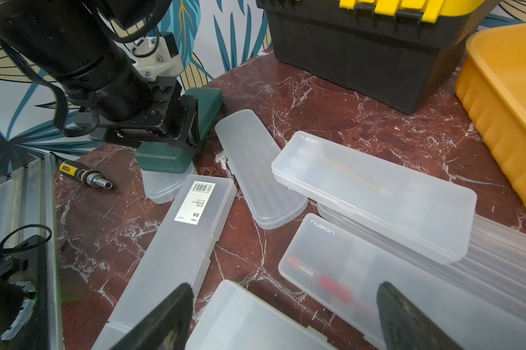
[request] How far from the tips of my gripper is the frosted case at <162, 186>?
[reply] approximately 26.8 cm
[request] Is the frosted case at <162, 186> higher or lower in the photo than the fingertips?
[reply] higher
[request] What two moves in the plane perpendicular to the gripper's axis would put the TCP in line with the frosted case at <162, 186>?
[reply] left 17.8 cm and down 5.4 cm
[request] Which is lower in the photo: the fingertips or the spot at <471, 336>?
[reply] the spot at <471, 336>
